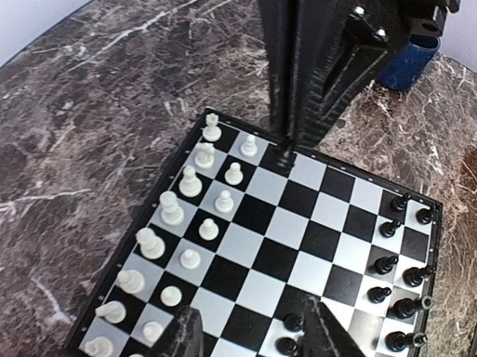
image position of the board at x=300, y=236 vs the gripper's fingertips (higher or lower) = Higher
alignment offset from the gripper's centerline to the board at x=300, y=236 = Right 4.5 cm / down 9.3 cm
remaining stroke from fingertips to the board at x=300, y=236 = 15.5 cm
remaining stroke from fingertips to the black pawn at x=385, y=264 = 12.8 cm
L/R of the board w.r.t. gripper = Right
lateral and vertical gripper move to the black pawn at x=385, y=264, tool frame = Right 12.1 cm / down 11.0 cm
